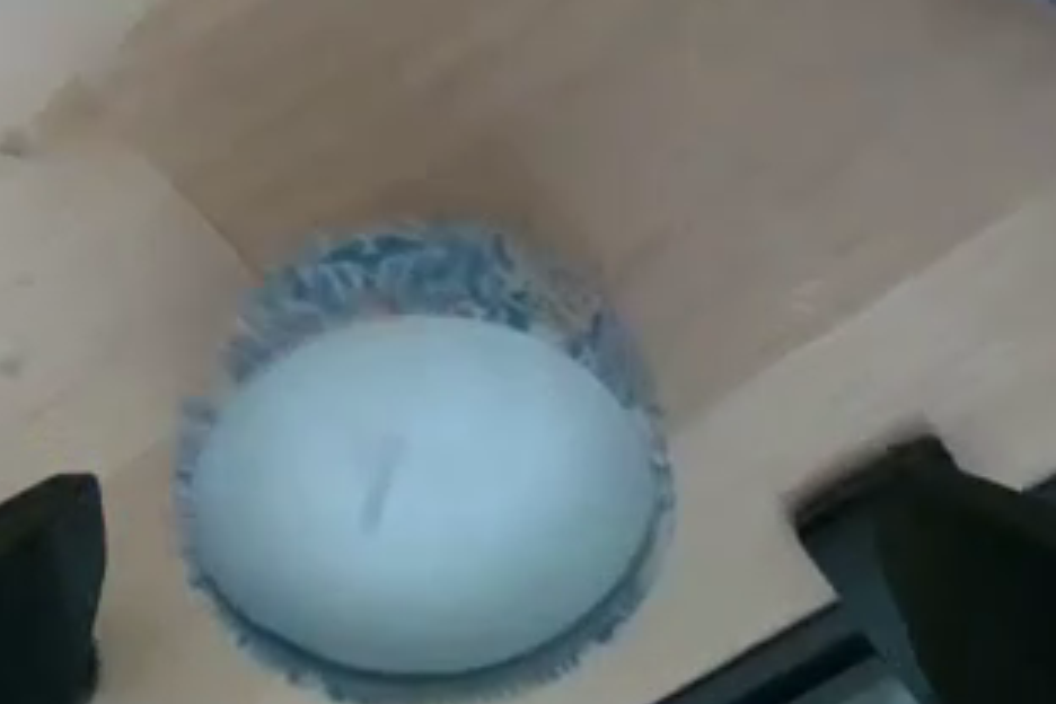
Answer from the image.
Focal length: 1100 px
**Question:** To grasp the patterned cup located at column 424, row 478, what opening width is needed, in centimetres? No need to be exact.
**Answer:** about 6 centimeters

